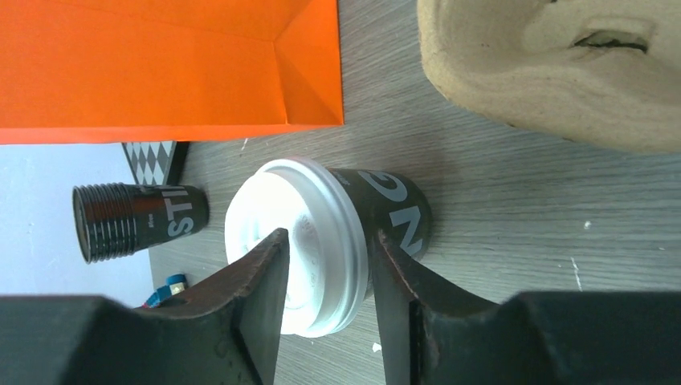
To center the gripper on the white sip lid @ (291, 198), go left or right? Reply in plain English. Looks like left.
